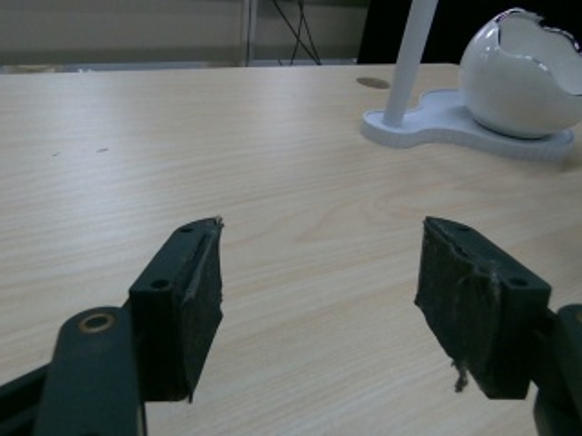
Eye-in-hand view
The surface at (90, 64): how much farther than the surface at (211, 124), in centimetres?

104.7

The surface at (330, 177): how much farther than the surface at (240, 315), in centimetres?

12.2

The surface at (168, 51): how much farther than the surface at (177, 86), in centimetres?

106.6

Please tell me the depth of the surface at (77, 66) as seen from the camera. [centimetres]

147.3

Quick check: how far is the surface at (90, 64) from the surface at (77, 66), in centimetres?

9.8

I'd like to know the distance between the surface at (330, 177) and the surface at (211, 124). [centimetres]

13.0

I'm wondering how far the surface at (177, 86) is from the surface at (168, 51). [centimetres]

122.2

